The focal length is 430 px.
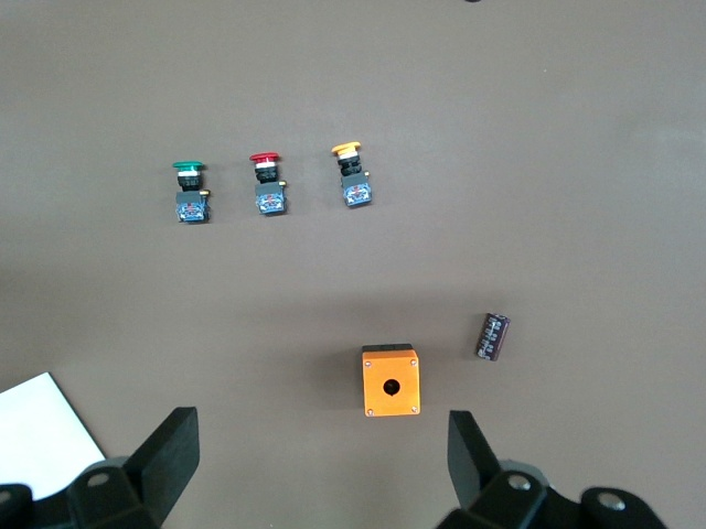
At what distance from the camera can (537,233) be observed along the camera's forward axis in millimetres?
592

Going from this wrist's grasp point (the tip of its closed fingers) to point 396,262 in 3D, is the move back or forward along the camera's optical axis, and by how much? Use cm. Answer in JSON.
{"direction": "forward", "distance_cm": 43.3}

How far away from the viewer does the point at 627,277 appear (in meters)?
0.600

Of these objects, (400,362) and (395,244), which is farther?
(395,244)

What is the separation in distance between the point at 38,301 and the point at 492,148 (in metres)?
0.673

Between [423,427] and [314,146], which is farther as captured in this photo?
[423,427]

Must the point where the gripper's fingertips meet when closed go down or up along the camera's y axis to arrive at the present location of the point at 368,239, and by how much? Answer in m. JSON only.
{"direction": "up", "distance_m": 0.097}

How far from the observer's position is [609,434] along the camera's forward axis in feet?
2.060

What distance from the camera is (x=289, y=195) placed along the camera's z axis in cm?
58.5

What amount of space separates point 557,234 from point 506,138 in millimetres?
151

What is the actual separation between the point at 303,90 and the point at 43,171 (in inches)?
14.76

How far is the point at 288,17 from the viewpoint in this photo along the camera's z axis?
558 millimetres

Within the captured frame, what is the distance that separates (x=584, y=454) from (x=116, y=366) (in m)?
0.701

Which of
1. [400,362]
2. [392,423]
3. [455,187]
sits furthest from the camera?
[392,423]

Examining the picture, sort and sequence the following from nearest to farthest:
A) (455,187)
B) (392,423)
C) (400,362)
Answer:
(400,362) → (455,187) → (392,423)

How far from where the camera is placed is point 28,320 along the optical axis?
23.82 inches

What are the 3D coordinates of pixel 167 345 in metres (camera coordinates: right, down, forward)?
(-0.271, 0.114, 0.610)

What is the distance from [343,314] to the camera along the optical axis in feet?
1.986

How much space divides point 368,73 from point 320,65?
65 millimetres

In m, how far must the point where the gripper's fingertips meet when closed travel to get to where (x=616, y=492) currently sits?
0.097

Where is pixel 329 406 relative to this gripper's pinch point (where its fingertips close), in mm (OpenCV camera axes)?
(-28, 144, 458)

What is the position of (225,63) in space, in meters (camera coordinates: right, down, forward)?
(-0.173, -0.271, 0.565)

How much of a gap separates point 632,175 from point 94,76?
0.744 m

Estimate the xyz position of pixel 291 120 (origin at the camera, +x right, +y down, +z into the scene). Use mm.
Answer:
(-86, -196, 574)

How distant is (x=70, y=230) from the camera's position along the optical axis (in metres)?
0.591

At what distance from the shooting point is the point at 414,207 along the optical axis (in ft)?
1.928

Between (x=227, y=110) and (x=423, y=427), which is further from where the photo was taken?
(x=423, y=427)
